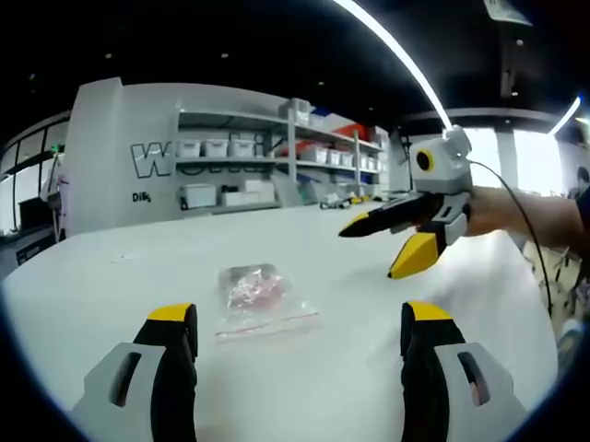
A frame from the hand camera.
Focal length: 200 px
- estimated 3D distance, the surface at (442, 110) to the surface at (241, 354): 4.83 m.
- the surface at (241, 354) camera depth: 0.12 m.
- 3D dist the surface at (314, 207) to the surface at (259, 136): 2.68 m.
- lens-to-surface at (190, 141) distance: 2.20 m.
